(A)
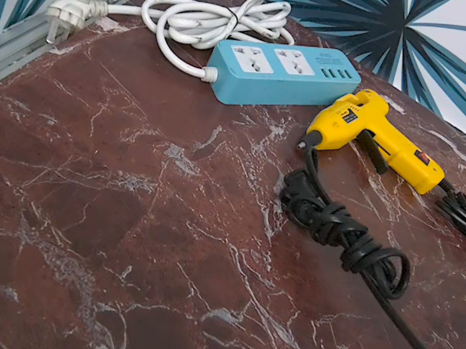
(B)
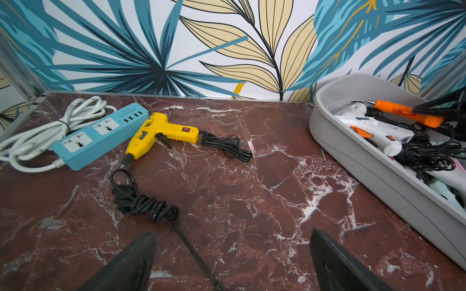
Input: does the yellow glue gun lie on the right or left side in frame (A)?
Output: Right
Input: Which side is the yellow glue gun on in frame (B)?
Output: Left
